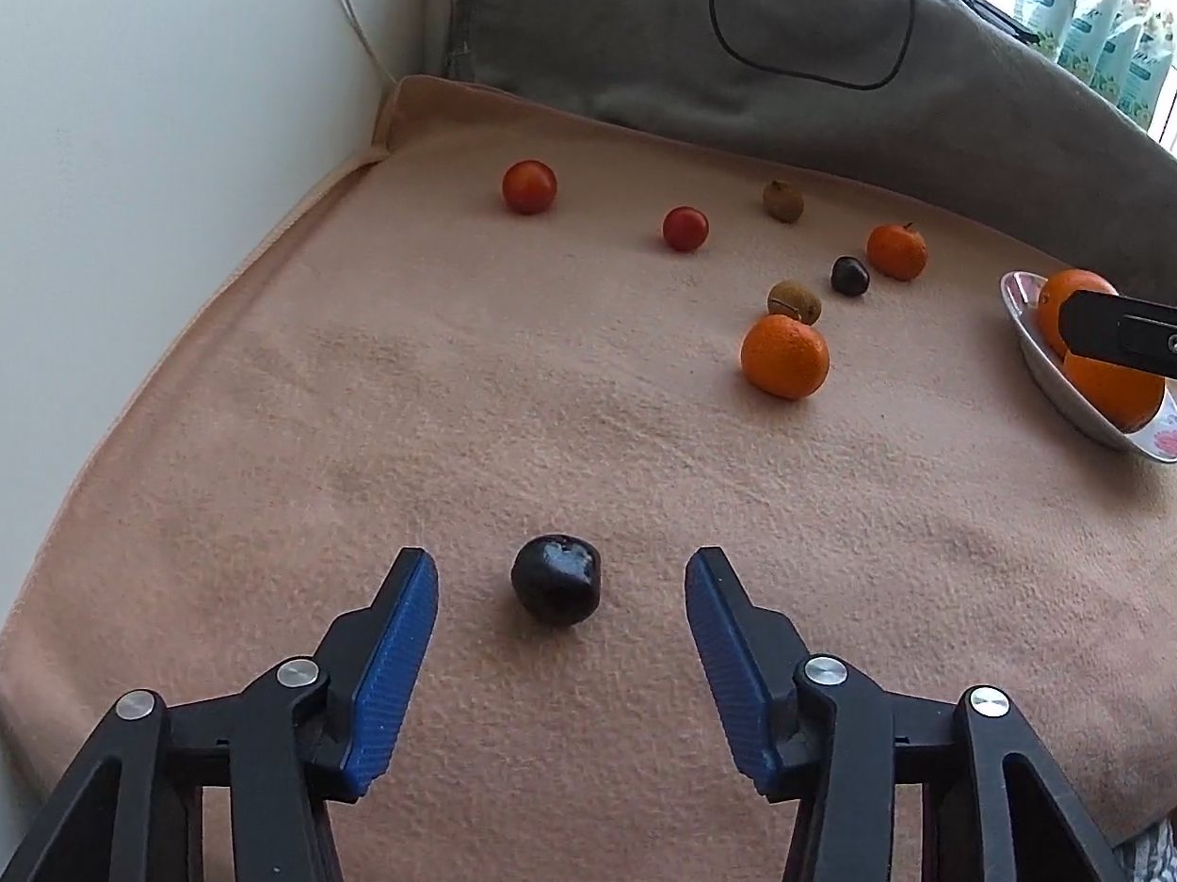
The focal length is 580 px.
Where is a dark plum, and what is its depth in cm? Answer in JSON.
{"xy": [556, 579], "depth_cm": 14.3}
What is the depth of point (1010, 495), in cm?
19.9
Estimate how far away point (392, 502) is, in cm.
17.2
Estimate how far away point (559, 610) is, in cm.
14.3
